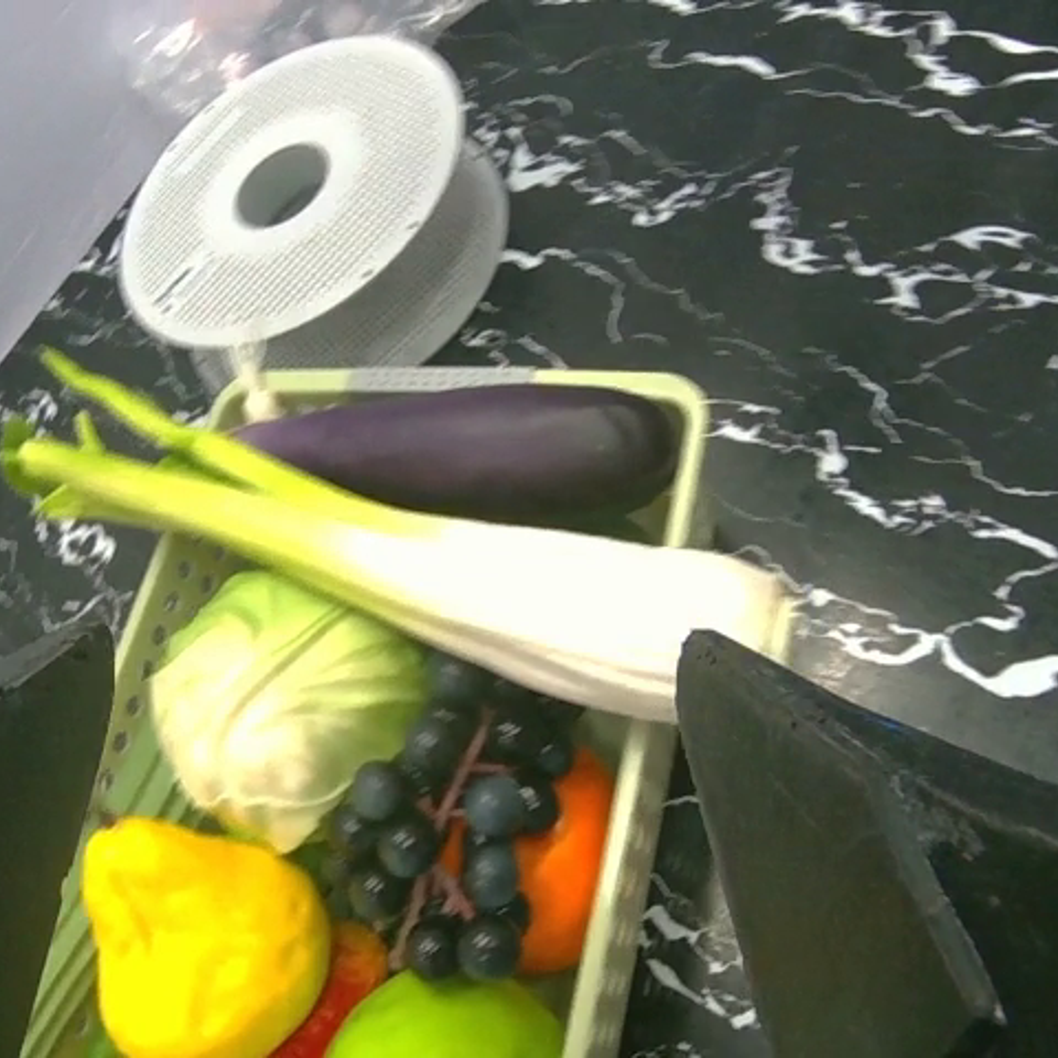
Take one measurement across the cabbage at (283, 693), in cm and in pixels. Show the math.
Actual size ≈ 7.7 cm
Edge pixels: (213, 814), (337, 603)
Apparent size = √((337 - 213)² + (814 - 603)²) = 245 px
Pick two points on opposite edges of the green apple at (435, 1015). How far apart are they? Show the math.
Actual size ≈ 6.0 cm
Edge pixels: (351, 1015), (552, 1015)
Apparent size = 552 - 351 = 201 px
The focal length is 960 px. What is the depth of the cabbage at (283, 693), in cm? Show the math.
Depth = focal length × actual size / apparent size = 960 × 7.7 / 245 = 30.2 cm
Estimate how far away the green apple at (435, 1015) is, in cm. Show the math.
Depth = focal length × actual size / apparent size = 960 × 6.0 / 201 = 28.7 cm
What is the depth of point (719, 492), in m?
0.388
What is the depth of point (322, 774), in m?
0.291
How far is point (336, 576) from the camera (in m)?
0.293
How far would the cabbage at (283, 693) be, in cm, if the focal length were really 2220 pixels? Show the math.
Depth = focal length × actual size / apparent size = 2220 × 7.7 / 245 = 69.8 cm
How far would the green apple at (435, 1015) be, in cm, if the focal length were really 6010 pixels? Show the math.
Depth = focal length × actual size / apparent size = 6010 × 6.0 / 201 = 179.4 cm
